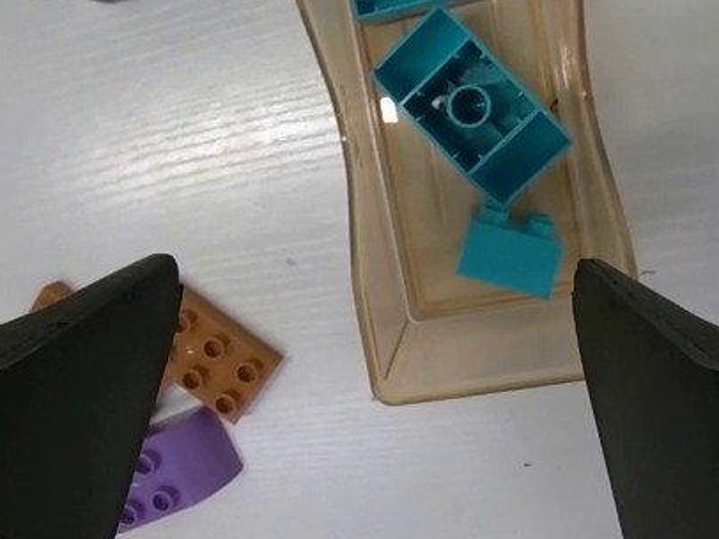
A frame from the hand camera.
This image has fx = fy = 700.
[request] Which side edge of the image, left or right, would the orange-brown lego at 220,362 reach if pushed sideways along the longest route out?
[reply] Right.
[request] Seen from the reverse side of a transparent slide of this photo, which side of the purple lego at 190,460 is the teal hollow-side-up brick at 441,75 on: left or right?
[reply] Left.
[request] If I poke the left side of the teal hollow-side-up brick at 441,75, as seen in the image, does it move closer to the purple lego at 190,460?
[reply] No.
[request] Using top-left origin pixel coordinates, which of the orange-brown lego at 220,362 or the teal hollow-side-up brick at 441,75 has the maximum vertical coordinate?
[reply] The orange-brown lego.
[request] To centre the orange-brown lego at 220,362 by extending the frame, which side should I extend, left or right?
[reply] Left.
